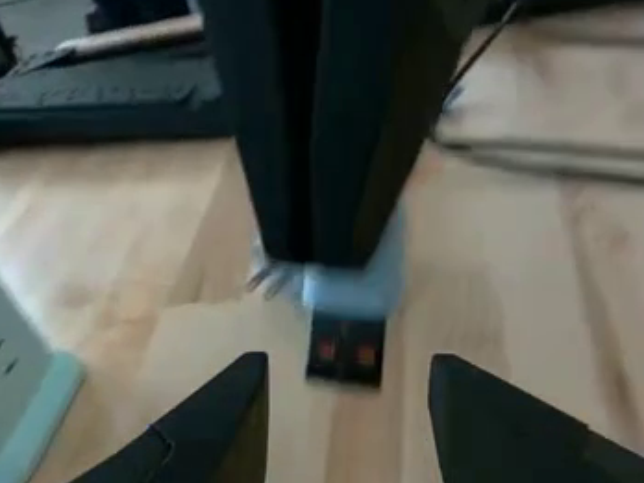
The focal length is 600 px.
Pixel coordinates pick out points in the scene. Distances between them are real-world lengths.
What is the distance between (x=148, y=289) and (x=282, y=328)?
0.093 m

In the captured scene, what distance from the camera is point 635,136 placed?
1.224 ft

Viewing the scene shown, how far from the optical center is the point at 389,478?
0.735 ft

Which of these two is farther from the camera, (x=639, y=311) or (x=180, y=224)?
(x=180, y=224)

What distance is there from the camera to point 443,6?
0.074 metres

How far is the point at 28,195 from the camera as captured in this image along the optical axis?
46.4 centimetres

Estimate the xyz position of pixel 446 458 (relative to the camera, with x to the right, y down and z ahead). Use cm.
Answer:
(2.0, 3.5, 9.6)

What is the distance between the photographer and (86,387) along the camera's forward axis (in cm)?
29.1

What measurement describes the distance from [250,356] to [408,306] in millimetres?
201

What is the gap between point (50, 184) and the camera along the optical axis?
47.2 centimetres

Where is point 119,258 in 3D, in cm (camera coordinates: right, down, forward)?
(-12.8, 1.1, 37.4)

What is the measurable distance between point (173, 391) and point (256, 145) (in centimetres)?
22.7

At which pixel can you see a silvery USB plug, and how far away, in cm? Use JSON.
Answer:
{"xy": [346, 315], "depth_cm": 9.7}

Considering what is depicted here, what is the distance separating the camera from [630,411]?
229 mm

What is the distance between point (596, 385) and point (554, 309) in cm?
4.5

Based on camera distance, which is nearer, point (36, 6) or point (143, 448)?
point (143, 448)

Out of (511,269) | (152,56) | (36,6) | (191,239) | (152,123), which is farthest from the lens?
(36,6)

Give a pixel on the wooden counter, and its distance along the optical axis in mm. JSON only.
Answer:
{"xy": [591, 306], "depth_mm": 273}

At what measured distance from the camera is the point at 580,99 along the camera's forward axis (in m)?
0.419
